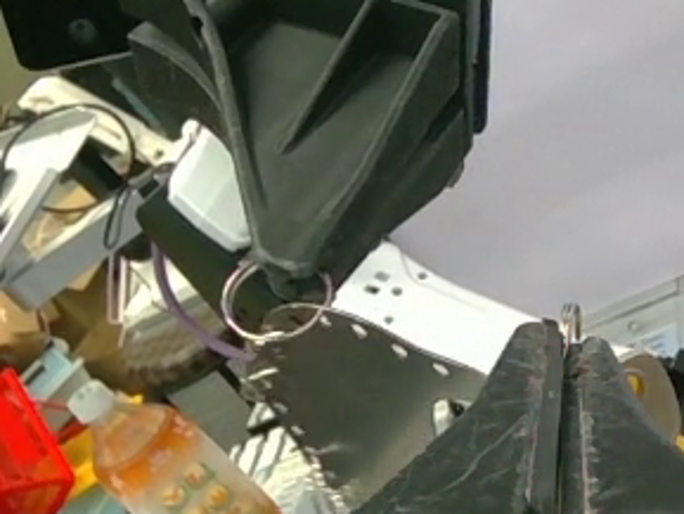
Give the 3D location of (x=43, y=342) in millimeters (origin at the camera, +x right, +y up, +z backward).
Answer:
(-883, -259, -3443)

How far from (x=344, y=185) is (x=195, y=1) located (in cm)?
6.8

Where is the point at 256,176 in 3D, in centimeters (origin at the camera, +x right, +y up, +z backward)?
(-1.8, 1.8, -24.3)

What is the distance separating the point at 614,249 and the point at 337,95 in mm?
620

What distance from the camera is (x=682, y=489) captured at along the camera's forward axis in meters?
0.084

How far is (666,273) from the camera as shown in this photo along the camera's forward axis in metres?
0.834

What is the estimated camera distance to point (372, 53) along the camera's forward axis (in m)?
0.265

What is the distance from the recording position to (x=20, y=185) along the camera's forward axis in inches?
26.87

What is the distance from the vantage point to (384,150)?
24.4cm

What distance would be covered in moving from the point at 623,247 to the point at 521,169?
11.1 centimetres

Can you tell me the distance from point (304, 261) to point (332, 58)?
0.059m

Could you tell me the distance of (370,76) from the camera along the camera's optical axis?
0.261m

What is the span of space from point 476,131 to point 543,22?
475 millimetres

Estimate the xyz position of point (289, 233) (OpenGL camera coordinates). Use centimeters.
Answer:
(-1.0, 0.5, -23.2)

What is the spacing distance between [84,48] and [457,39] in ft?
0.441

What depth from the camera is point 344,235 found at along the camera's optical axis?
234 mm

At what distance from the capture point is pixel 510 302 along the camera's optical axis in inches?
35.12

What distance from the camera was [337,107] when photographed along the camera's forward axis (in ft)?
0.839
